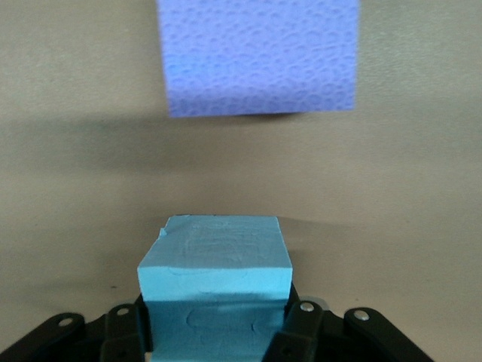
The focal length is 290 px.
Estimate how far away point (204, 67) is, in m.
0.10
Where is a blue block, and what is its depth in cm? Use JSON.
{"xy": [215, 282], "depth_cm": 11.3}
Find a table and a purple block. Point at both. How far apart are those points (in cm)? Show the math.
Table: pixel (75, 181), depth ≈ 16.3 cm
Purple block: pixel (259, 56), depth ≈ 9.2 cm
Difference across the image ≈ 10.7 cm
Depth difference = 16.3 - 9.2 = 7.1 cm
Straight-line distance = sqrt(difference across the image^2 + depth difference^2) = sqrt(10.7^2 + 7.1^2) = 12.8 cm
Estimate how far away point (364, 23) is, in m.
0.14
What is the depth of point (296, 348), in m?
0.09
